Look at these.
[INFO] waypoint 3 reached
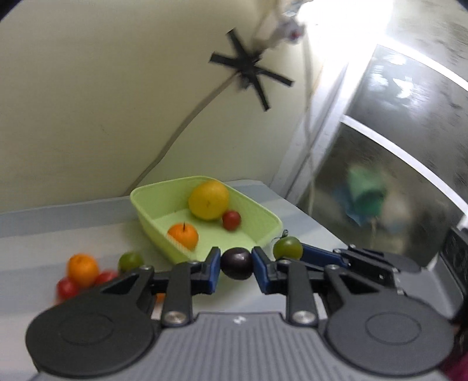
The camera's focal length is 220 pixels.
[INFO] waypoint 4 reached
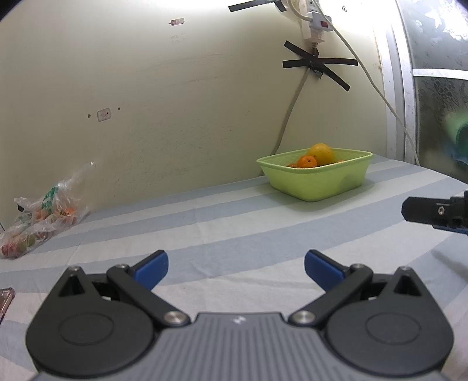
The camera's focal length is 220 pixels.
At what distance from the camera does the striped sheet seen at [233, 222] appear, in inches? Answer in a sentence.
Its depth is about 11.5 inches.
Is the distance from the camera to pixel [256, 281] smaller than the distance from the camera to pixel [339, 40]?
yes
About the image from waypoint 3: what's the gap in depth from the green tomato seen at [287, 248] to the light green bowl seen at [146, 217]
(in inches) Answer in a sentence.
It's 2.2 inches farther away.
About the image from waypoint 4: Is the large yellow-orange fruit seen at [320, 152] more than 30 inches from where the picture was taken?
no
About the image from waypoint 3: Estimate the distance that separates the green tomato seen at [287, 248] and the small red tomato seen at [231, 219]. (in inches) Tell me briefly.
About 6.7 inches apart.
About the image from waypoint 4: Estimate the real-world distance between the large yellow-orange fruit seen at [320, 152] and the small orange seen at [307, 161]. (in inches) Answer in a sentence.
I get 1.8 inches.
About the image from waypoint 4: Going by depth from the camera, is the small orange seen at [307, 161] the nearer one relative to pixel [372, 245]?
no
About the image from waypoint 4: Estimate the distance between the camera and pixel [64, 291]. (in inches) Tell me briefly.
2.4 inches or so.
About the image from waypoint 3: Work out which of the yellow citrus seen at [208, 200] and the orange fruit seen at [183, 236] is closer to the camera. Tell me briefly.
Closer: the orange fruit
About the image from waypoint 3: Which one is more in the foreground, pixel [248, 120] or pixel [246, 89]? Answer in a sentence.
Pixel [246, 89] is closer to the camera.
